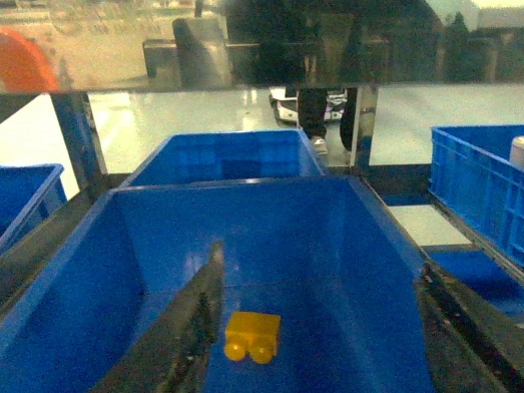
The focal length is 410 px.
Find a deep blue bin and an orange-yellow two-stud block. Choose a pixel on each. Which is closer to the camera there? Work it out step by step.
Deep blue bin: pixel (384, 230), depth: about 44.5 cm
Orange-yellow two-stud block: pixel (252, 337), depth: about 49.0 cm
Compare the depths: 44.5 < 49.0
Closer to the camera: deep blue bin
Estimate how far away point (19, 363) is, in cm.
30.3
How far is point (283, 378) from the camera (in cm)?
47.4
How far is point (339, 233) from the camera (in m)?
0.616
